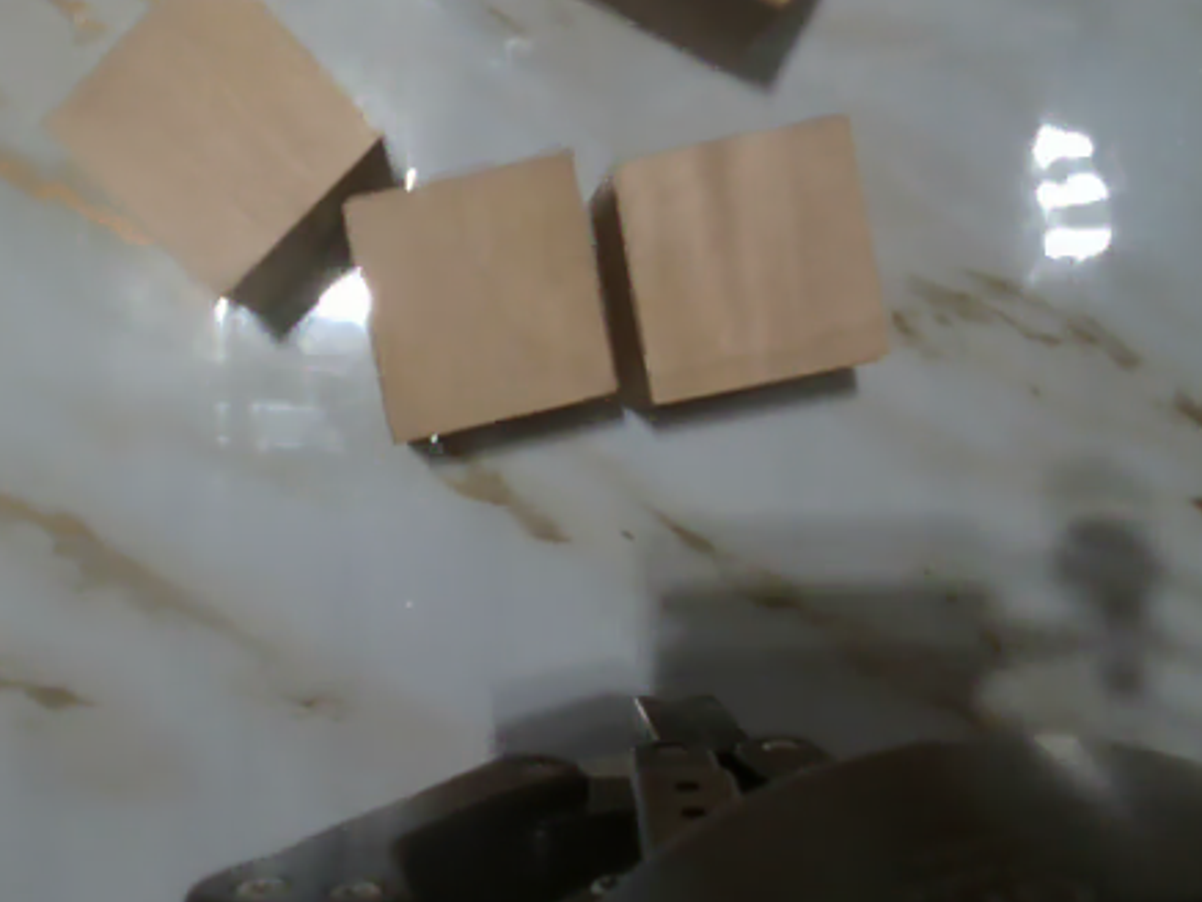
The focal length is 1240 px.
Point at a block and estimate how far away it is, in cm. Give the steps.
Pixel: (471, 243)
Edge pixels: (459, 180), (509, 417)
Size in the image = sqrt((509 - 459)**2 + (417 - 180)**2) = 242 px
Physical size ~ 5.9 cm
Distance from the camera = focal length * physical size / size in the image = 1240 * 5.9 / 242 = 30.2 cm
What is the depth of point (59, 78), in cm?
35.8
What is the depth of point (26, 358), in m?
0.360
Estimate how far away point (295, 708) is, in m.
0.366
